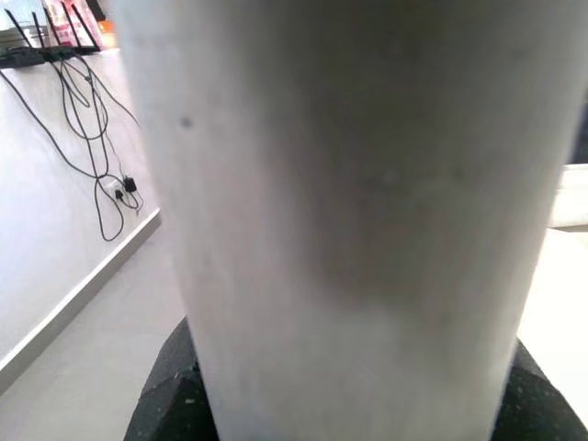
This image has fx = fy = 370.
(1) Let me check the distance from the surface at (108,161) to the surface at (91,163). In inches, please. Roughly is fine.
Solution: 3 in
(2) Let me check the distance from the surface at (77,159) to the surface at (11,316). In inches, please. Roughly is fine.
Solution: 20 in
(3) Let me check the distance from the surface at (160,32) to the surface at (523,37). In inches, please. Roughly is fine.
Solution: 2 in
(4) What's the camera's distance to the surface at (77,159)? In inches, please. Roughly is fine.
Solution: 47 in
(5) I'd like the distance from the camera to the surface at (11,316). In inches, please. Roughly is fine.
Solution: 39 in
